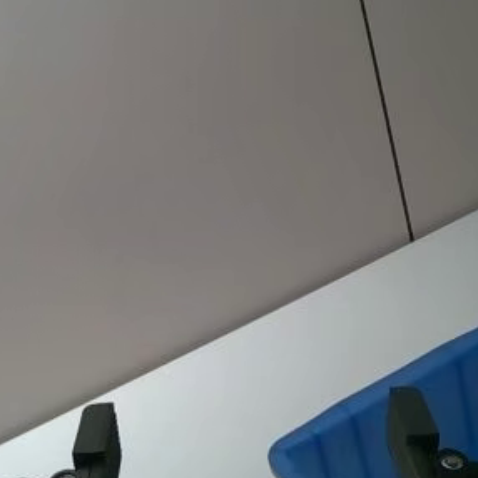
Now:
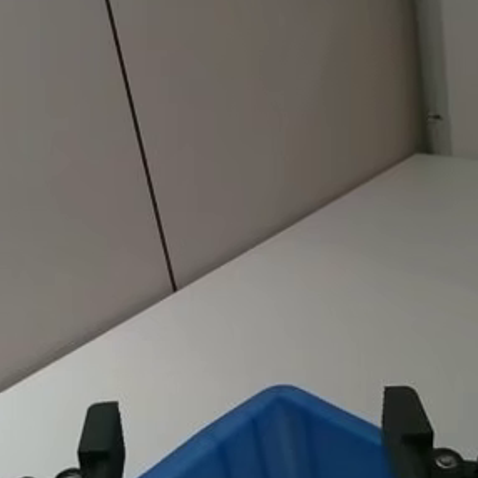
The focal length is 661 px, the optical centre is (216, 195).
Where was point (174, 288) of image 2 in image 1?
[411, 238]
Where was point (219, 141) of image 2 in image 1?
[460, 100]
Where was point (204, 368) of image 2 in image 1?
[441, 306]
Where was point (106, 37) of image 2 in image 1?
[355, 10]
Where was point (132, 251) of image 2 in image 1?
[375, 201]
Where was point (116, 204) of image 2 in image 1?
[361, 159]
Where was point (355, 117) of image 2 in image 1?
out of view
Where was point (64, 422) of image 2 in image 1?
[317, 339]
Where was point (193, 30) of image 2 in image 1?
out of view
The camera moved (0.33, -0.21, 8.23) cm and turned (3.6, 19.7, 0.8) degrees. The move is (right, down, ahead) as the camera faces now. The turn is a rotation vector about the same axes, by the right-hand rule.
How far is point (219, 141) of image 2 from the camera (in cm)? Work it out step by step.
Same point in image 1: (460, 100)
Lens distortion: small
Without the rotation = (460, 100) rotated by (-3.6, -19.7, -0.8) degrees = (221, 145)
Shift in y = 145 - 141 = 4 px, too small to triangulate
Depth by eye ≈ 64.5 cm
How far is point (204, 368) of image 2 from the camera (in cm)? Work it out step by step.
Same point in image 1: (441, 306)
Lens distortion: small
Without the rotation = (441, 306) rotated by (-3.6, -19.7, -0.8) degrees = (208, 341)
Shift in y = 341 - 368 = -27 px
Pixels from centre = 341 - 195 = 146 px
Depth = (focal length · move down - pixels from centre · move ahead) / shift = (661 · (-0.21) - 146 · 8.23) / (-27) = (-138.81 - 1201.58) / (-27) = -1340.39 / (-27) = 49.6 cm
